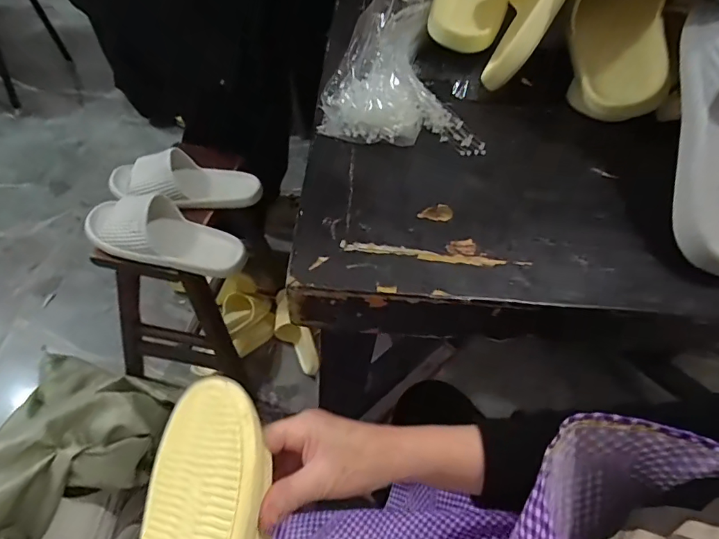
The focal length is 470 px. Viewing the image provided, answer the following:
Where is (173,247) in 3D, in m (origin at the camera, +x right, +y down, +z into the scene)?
(-0.315, -0.037, 0.794)

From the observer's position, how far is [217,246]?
2.701 ft

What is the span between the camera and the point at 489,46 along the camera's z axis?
21.52 inches

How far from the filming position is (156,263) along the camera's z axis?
0.79 metres

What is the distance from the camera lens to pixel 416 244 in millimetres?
385

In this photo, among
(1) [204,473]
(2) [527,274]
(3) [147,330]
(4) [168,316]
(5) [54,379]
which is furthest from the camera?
(4) [168,316]

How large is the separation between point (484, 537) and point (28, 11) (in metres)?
2.53

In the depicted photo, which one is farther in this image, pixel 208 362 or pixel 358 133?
pixel 208 362

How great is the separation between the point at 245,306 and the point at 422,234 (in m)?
1.02

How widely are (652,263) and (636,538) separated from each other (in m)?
0.23

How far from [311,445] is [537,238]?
251 millimetres

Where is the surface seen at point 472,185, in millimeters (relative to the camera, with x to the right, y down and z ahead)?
(107, -79, 445)

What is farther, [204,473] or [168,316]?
[168,316]

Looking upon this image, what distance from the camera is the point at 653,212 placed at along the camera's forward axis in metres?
0.41

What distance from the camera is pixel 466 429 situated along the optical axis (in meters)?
0.38

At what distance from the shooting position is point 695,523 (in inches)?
8.23

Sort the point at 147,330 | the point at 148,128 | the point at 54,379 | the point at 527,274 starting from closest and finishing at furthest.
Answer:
the point at 527,274, the point at 147,330, the point at 54,379, the point at 148,128

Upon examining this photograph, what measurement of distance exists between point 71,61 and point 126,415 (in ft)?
6.33

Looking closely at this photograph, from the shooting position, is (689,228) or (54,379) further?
(54,379)

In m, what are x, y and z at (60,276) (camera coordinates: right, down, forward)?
(-0.962, 0.024, 1.510)

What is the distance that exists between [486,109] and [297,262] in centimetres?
30.5

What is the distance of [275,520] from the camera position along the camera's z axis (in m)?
0.32

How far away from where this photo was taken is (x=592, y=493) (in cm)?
30.7
